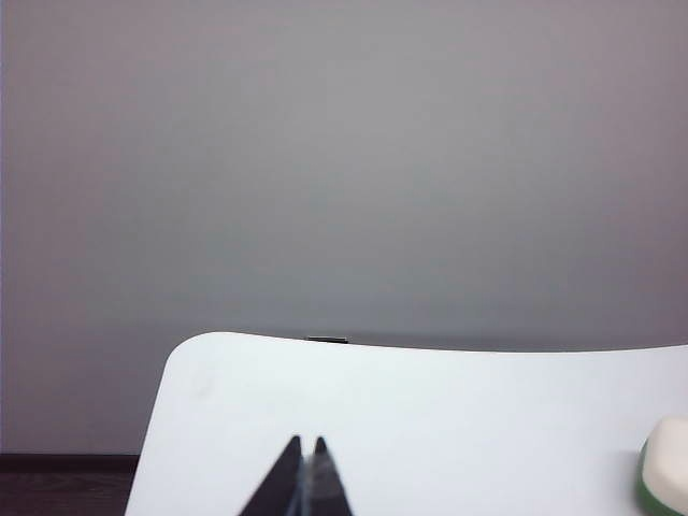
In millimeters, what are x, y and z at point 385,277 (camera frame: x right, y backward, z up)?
(59, -892, -34)

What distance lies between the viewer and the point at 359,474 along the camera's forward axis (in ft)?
1.29

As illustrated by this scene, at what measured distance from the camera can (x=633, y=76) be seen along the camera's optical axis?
74.1cm

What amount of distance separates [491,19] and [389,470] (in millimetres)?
599

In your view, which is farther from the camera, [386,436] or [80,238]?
[80,238]

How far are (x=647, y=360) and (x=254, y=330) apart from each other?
0.64 metres

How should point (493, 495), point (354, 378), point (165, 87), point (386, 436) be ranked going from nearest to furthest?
point (493, 495) → point (386, 436) → point (354, 378) → point (165, 87)

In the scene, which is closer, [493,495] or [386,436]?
[493,495]

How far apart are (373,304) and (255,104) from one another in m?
0.42

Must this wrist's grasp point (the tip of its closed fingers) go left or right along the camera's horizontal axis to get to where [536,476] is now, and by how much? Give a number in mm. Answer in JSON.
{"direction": "right", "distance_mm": 163}

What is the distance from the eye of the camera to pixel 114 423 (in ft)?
3.41

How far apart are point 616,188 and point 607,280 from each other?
0.19 m

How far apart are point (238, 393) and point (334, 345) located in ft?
0.39

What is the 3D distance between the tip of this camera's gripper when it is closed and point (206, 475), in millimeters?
322

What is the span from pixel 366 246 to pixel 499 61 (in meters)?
0.35

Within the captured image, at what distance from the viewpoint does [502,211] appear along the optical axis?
840 mm

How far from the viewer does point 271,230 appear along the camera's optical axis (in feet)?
2.70

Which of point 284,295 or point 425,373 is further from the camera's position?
point 284,295

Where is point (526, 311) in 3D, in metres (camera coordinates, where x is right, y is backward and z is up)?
(0.340, -0.961, -0.102)

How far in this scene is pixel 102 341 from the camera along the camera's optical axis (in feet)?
3.01

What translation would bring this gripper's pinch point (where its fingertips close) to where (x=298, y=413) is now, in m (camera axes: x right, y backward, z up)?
(-0.040, -0.343, -0.100)

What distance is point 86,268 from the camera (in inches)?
32.77

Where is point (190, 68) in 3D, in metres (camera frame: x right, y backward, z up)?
(-0.225, -0.680, 0.265)

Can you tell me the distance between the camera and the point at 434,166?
78.6cm

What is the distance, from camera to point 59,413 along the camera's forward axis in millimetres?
1011

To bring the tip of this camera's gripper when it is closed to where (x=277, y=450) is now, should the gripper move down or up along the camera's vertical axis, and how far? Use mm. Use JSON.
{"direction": "down", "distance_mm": 119}

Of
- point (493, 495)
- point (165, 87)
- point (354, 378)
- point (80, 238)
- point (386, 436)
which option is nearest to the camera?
point (493, 495)
